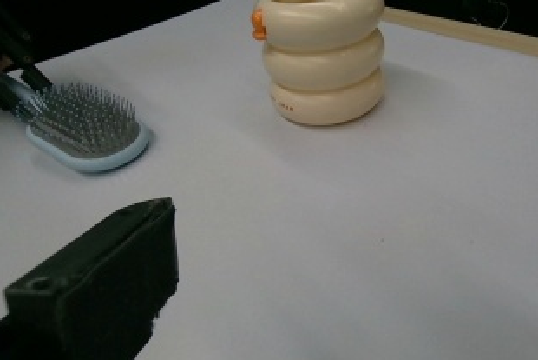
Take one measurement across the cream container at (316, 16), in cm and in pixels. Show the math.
True size ≈ 9.5 cm
Edge pixels: (262, 49), (382, 49)
Size in pixels = 382 - 262 = 120 px
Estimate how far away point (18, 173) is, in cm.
32.7
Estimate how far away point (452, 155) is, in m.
0.28
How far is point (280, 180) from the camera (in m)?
0.28
